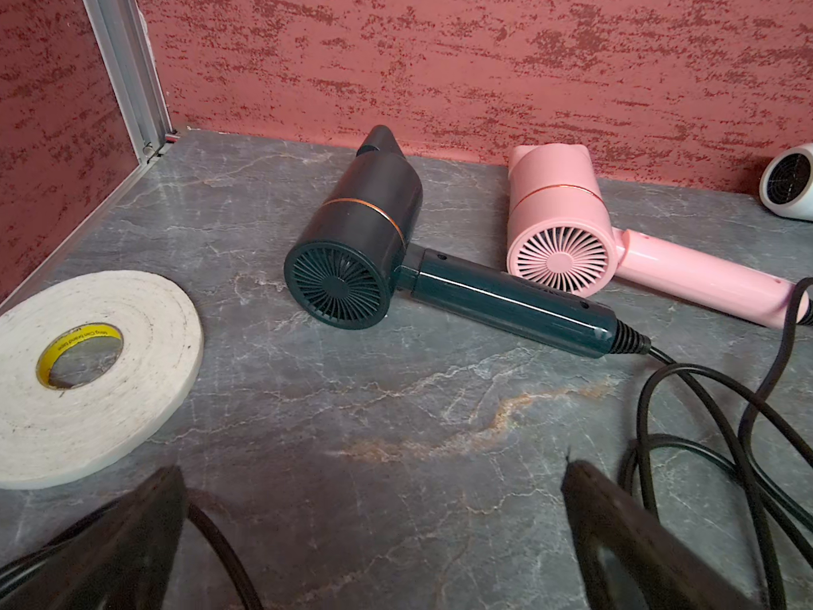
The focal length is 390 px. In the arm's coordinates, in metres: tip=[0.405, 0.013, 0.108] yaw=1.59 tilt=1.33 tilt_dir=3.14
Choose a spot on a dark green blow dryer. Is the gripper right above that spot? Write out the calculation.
Dark green blow dryer: pixel (352, 259)
Going straight down, the gripper lands at: (355, 585)
Error right in the image ≈ -0.008 m
Error up in the image ≈ 0.123 m
Image right, in the arm's axes = (cos(yaw), sin(yaw)) = (cos(1.59), sin(1.59)) = (-0.019, 1.000)
Image up, in the arm's axes = (-sin(yaw), cos(yaw)) = (-1.000, -0.019)
Move = error right × image right + error up × image up = -0.008 × (-0.019, 1.000) + 0.123 × (-1.000, -0.019) = (-0.123, -0.010) m
New position = tip + move = (0.405, 0.013) + (-0.123, -0.010) = (0.282, 0.003) m
Distance to move = √((-0.123)² + (-0.010)²) = 0.123 m
Lined up (within 0.02 m)? 0.123 ≥ 0.02, so no
